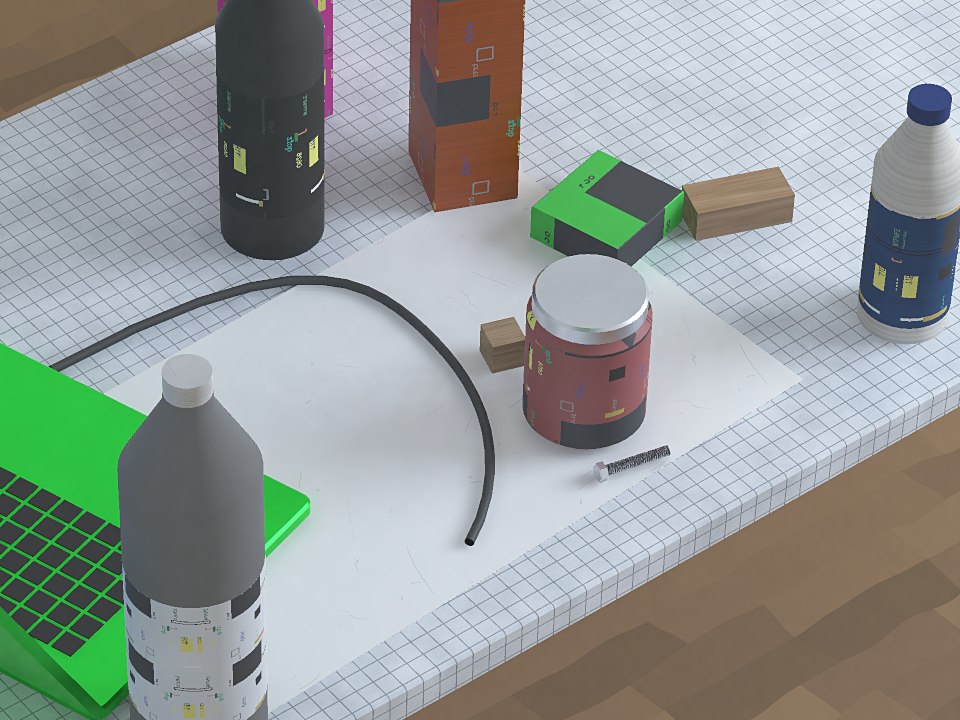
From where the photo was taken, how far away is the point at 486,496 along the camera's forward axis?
2752mm

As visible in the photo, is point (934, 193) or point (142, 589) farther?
point (934, 193)

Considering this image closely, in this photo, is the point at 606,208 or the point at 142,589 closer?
the point at 142,589

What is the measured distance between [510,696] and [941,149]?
1.110 meters

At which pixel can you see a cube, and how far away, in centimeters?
(502,344), 283.7 centimeters

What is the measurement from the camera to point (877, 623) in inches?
150.95

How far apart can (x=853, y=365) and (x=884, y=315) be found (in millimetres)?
42

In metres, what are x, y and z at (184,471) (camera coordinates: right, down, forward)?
(-0.175, 0.066, 2.405)

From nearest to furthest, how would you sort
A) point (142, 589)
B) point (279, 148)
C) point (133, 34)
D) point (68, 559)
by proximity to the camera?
point (142, 589) → point (68, 559) → point (279, 148) → point (133, 34)

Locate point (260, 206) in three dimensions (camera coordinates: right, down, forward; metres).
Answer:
(-0.157, -0.110, 2.901)

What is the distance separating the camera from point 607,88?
309.0 centimetres

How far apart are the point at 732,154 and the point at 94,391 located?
537 mm

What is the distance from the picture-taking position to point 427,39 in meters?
2.900

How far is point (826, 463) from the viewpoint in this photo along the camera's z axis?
9.211 ft

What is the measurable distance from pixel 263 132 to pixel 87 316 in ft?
0.604

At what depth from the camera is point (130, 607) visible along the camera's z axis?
249.7cm

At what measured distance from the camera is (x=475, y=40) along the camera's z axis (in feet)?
9.440

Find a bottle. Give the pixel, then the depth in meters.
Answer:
(193, 557), 2.436 meters

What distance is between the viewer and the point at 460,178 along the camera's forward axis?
296.1cm
